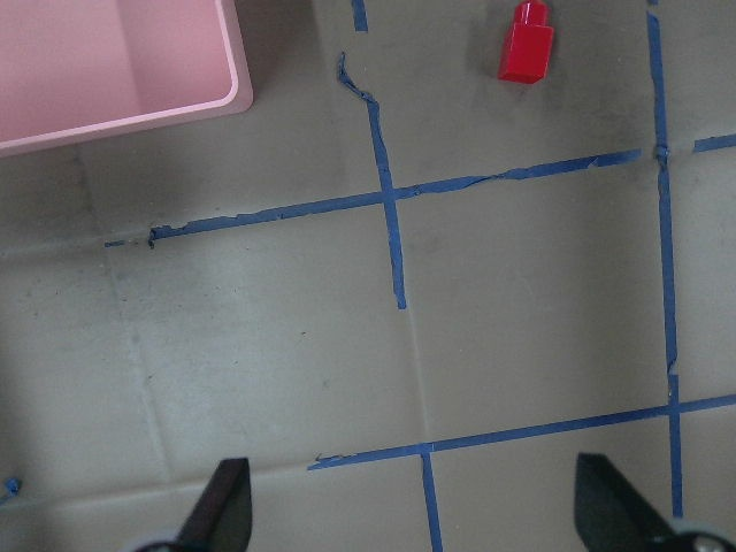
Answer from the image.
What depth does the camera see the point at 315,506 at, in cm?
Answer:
51.7cm
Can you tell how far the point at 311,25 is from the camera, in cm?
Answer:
43.4cm
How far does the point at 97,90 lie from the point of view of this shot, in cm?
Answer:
44.0cm
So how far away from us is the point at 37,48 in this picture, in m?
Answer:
0.432m
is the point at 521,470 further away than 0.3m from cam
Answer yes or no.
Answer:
Yes
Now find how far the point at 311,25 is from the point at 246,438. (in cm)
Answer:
36.9cm
